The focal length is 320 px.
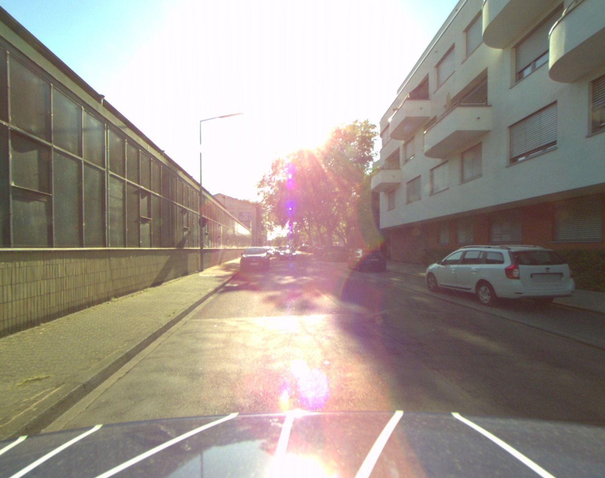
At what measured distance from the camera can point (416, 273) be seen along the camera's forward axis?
1606cm

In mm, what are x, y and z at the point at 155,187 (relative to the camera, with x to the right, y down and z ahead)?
(-5278, -1821, 11378)

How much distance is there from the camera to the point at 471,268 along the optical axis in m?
8.86

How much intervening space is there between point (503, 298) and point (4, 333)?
10909 millimetres

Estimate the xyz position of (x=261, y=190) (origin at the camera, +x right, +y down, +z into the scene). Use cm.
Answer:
(-652, -734, 4952)

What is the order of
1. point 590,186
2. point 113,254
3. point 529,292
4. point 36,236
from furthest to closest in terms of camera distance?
point 590,186
point 113,254
point 529,292
point 36,236

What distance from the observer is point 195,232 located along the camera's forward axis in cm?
1711

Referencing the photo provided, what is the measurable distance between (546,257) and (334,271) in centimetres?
1085

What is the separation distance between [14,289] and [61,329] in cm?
115

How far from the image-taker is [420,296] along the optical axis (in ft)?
31.1

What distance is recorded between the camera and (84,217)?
7.05 metres

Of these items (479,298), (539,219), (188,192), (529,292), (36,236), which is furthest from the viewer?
(188,192)

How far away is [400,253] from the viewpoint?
29.2m

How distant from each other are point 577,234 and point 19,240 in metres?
15.7

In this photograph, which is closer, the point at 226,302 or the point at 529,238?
the point at 226,302

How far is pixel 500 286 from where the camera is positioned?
7.78 metres

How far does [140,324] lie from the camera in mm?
6198

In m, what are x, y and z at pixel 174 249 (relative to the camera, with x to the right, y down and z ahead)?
(-5.41, 0.46, 13.29)

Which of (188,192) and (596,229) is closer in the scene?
(596,229)

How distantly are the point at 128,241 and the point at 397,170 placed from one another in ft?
66.8

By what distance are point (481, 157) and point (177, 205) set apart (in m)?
13.6

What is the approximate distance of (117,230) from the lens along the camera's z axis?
27.8ft

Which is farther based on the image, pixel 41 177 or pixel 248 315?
pixel 248 315
